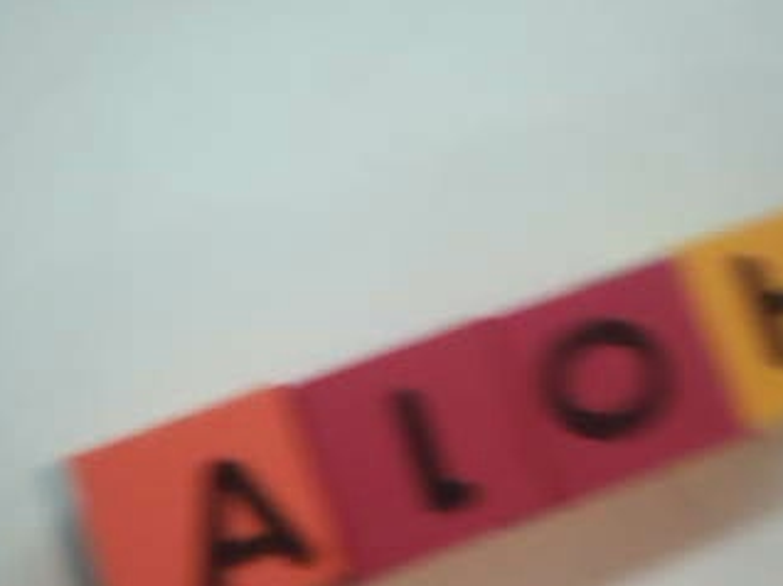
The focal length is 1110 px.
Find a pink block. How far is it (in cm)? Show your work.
Position in the image: (414, 429)
Edge pixels: (323, 482), (517, 418)
Apparent size = √((517 - 323)² + (482 - 418)²) = 204 px
True size ≈ 4.7 cm
Distance from the camera = focal length × true size / apparent size = 1110 × 4.7 / 204 = 25.6 cm
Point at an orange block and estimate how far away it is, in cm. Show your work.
Position in the image: (208, 508)
Edge pixels: (96, 565), (321, 485)
Apparent size = √((321 - 96)² + (565 - 485)²) = 239 px
True size ≈ 5.2 cm
Distance from the camera = focal length × true size / apparent size = 1110 × 5.2 / 239 = 24.2 cm
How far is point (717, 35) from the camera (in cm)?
34.0
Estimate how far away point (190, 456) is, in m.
0.248
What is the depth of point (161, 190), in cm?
31.1
